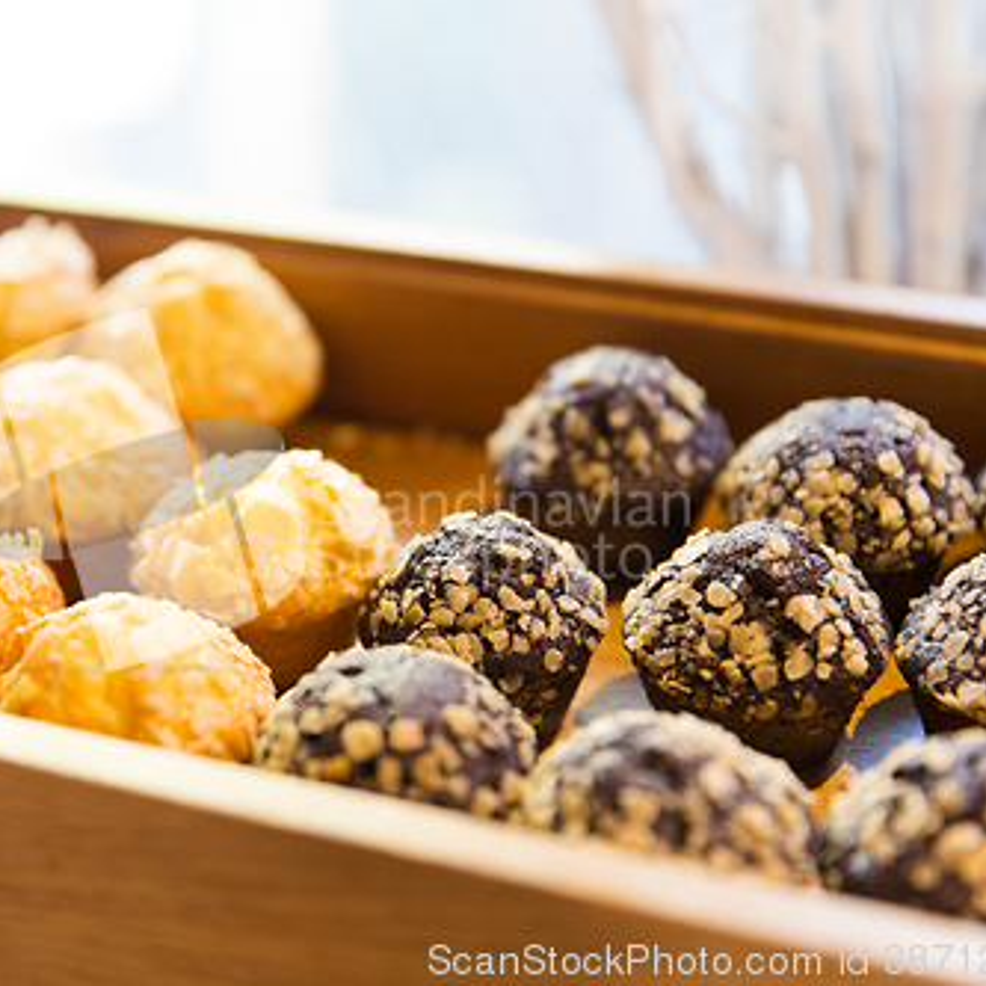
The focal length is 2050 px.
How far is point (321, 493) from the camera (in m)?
0.583
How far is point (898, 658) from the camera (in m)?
0.548
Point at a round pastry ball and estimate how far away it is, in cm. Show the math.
Pixel: (676, 795)
Opposite edges: (537, 762), (815, 827)
Size in the image = sqrt((815 - 537)^2 + (827 - 762)^2) = 285 px
Real size: about 6.2 cm
Distance = focal length * real size / size in the image = 2050 * 6.2 / 285 = 44.6 cm
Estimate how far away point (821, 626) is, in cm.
53.1
